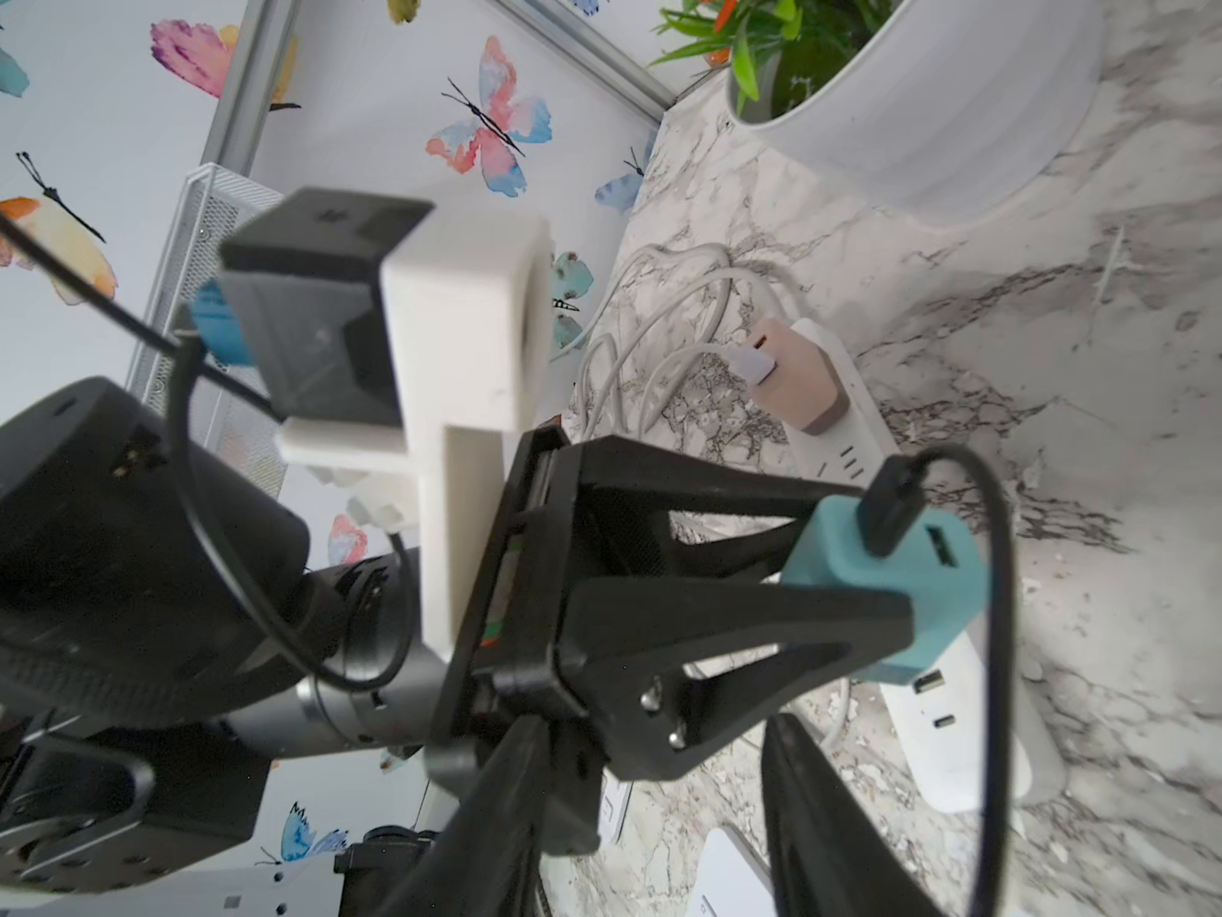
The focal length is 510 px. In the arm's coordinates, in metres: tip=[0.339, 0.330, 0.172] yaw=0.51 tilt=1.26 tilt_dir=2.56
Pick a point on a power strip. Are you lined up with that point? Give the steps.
Power strip: at (935, 708)
Spot straight below the gripper: (1005, 769)
Error right in the picture ~ -0.016 m
Error up in the picture ~ 0.018 m
Picture right, in the arm's axes = (cos(yaw), sin(yaw)) = (cos(0.51), sin(0.51)) = (0.873, 0.488)
Picture up, in the arm's axes = (-sin(yaw), cos(yaw)) = (-0.488, 0.873)
Move = error right * picture right + error up * picture up = -0.016 * (0.873, 0.488) + 0.018 * (-0.488, 0.873) = (-0.023, 0.008) m
Target = tip + move = (0.339, 0.330) + (-0.023, 0.008) = (0.316, 0.338) m
Distance to move = sqrt((-0.023)**2 + 0.008**2) = 0.024 m
Lined up (within 0.02 m)? 0.024 >= 0.02, so no
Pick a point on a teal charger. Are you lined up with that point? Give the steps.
Teal charger: at (935, 568)
Spot straight below the gripper: (1005, 769)
Error right in the picture ~ 0.037 m (measured parallel to the ground, though from here the point appears left of the landing spot)
Error up in the picture ~ 0.033 m
Picture right, in the arm's axes = (cos(yaw), sin(yaw)) = (cos(0.51), sin(0.51)) = (0.873, 0.488)
Picture up, in the arm's axes = (-sin(yaw), cos(yaw)) = (-0.488, 0.873)
Move = error right * picture right + error up * picture up = 0.037 * (0.873, 0.488) + 0.033 * (-0.488, 0.873) = (0.016, 0.047) m
Target = tip + move = (0.339, 0.330) + (0.016, 0.047) = (0.355, 0.377) m
Distance to move = sqrt(0.016**2 + 0.047**2) = 0.050 m
Lined up (within 0.02 m)? 0.050 >= 0.02, so no
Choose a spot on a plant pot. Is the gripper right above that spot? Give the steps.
Plant pot: at (955, 106)
Spot straight below the gripper: (1005, 769)
Error right in the picture ~ 0.073 m (measured parallel to the ground, though from here the point appears left of the landing spot)
Error up in the picture ~ 0.194 m
Picture right, in the arm's axes = (cos(yaw), sin(yaw)) = (cos(0.51), sin(0.51)) = (0.873, 0.488)
Picture up, in the arm's axes = (-sin(yaw), cos(yaw)) = (-0.488, 0.873)
Move = error right * picture right + error up * picture up = 0.073 * (0.873, 0.488) + 0.194 * (-0.488, 0.873) = (-0.031, 0.205) m
Target = tip + move = (0.339, 0.330) + (-0.031, 0.205) = (0.308, 0.535) m
Distance to move = sqrt((-0.031)**2 + 0.205**2) = 0.207 m
Lined up (within 0.02 m)? 0.207 >= 0.02, so no
